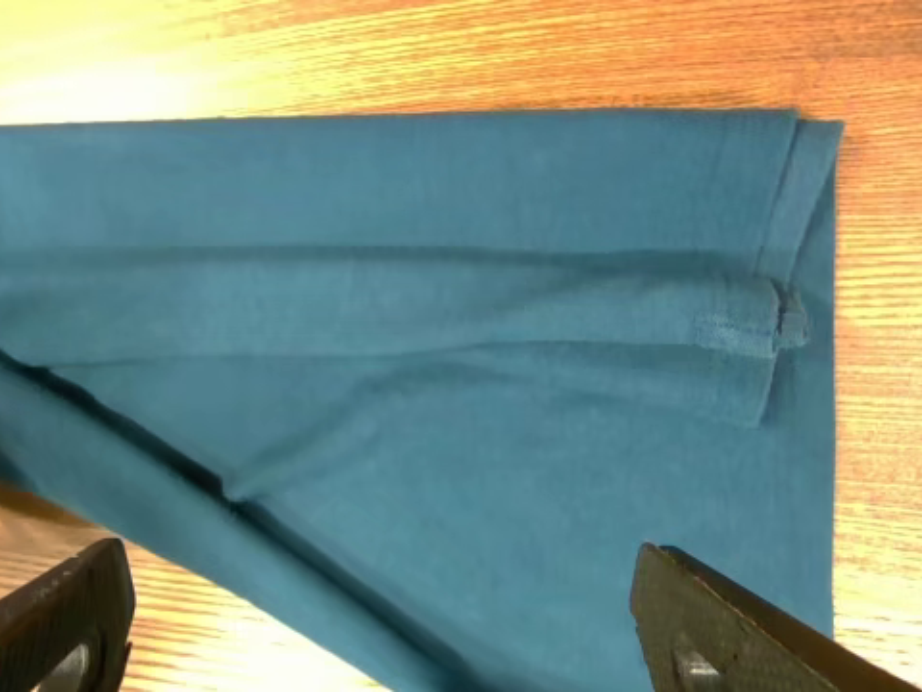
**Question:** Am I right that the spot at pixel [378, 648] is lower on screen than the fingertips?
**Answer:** yes

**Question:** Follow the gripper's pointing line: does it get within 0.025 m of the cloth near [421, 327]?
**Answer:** no

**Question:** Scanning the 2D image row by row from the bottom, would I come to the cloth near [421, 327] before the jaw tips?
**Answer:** no

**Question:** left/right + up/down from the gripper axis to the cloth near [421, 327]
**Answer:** right by 1.1 cm and down by 4.4 cm

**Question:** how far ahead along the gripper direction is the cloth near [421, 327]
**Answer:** 19.8 cm

